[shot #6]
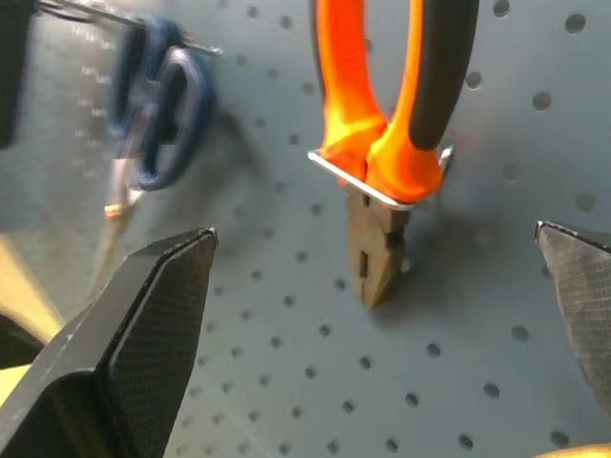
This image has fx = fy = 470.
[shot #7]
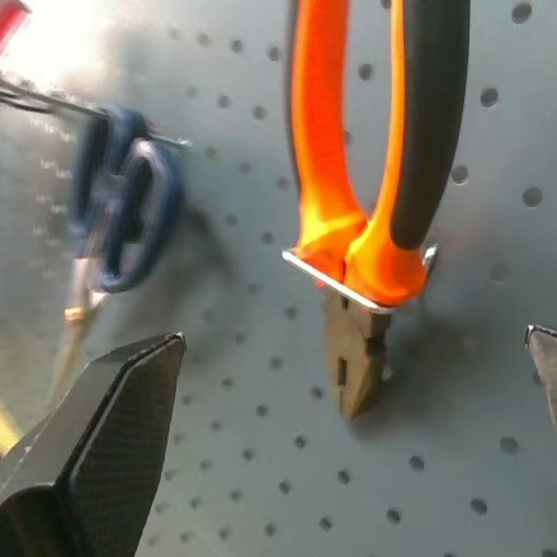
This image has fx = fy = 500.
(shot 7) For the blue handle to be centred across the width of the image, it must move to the right.
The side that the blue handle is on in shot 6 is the left.
